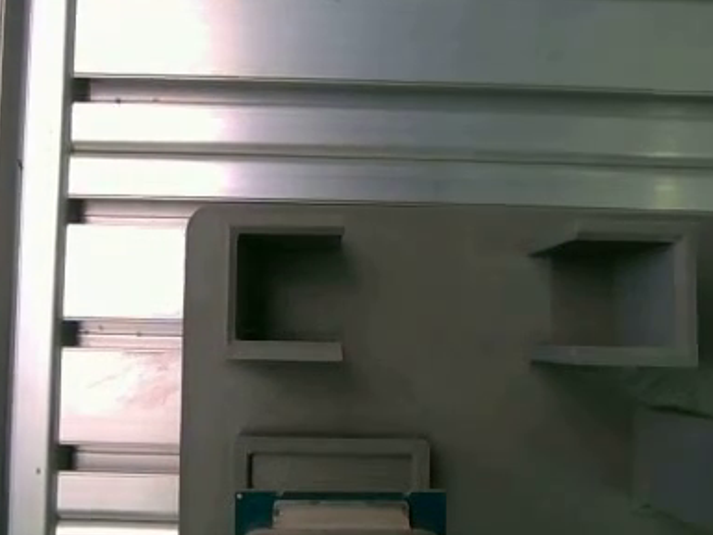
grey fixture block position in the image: (484, 378)
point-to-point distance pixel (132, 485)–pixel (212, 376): 4.5 centimetres.
